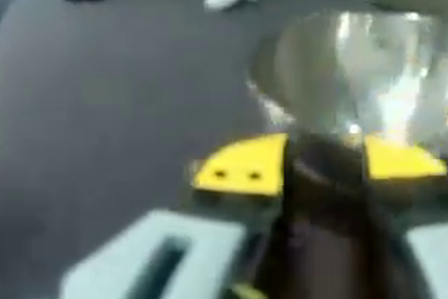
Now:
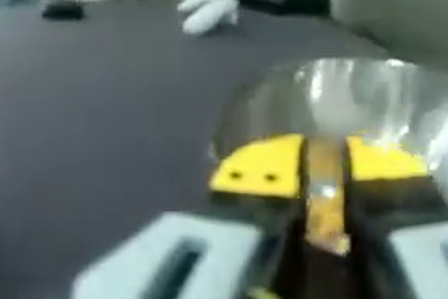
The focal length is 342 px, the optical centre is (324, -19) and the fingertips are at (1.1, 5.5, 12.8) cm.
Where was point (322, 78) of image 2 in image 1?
[345, 31]
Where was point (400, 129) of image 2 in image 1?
[419, 73]
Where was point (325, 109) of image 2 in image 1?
[350, 57]
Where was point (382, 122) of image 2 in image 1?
[402, 69]
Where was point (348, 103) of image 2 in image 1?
[370, 50]
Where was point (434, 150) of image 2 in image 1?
out of view
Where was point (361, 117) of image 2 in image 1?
[382, 63]
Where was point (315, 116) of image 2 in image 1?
[337, 63]
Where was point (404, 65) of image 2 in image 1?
[422, 19]
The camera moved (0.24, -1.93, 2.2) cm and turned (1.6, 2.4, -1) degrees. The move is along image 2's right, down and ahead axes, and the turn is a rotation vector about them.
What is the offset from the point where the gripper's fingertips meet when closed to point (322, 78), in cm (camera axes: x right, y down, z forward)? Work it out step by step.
Same point in image 1: (345, 31)
Lens distortion: too large to triangulate
Estimated depth ≈ 26.4 cm
Right of the camera ≈ -0.2 cm
Down from the camera ≈ 7.7 cm
From the fingertips = (right, down, depth) − fingertips = (-0.2, 7.7, 26.4) − (1.1, 5.5, 12.8) = (-1.3, 2.2, 13.6) cm
Is that point where the fingertips would close? no
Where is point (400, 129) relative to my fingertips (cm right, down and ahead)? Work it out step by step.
Same point in image 1: (419, 73)
Lens distortion: too large to triangulate
Estimated depth ≈ 24.2 cm
Right of the camera ≈ 5.9 cm
Down from the camera ≈ 11.4 cm
From the fingertips = (right, down, depth) − fingertips = (5.9, 11.4, 24.2) − (1.1, 5.5, 12.8) = (4.8, 5.9, 11.4) cm
Is that point where the fingertips would close? no
